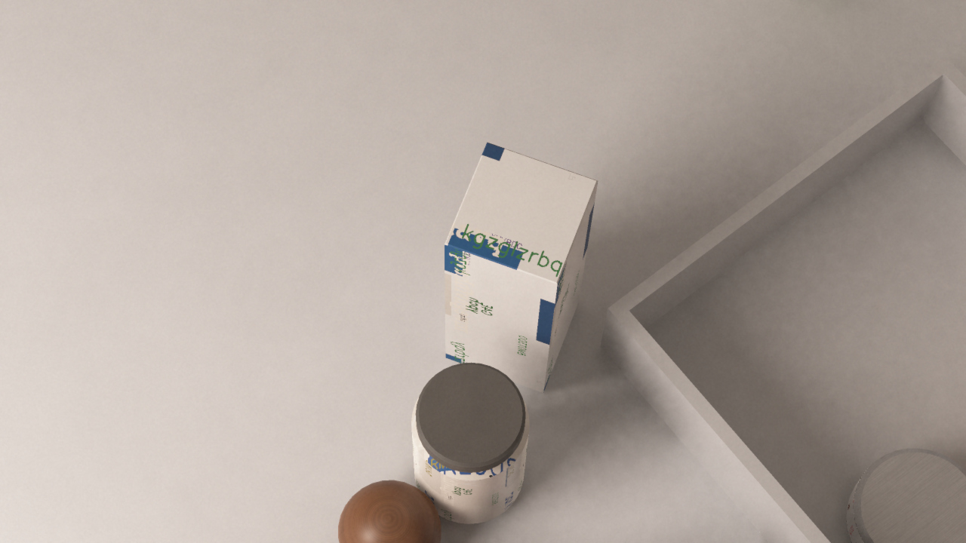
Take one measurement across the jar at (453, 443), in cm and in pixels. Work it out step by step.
Physical span ≈ 7.0 cm
Opposite edges: (413, 443), (527, 443)
Span in pixels = 527 − 413 = 114 px
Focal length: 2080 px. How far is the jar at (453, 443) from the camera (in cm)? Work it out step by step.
Depth = focal length × physical span ÷ span in pixels = 2080 × 7.0 ÷ 114 = 127.7 cm
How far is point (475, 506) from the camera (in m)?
1.329
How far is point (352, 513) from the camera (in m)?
1.318
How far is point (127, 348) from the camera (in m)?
1.417
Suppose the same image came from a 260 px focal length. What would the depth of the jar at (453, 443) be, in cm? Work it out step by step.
Depth = focal length × physical span ÷ span in pixels = 260 × 7.0 ÷ 114 = 16.0 cm
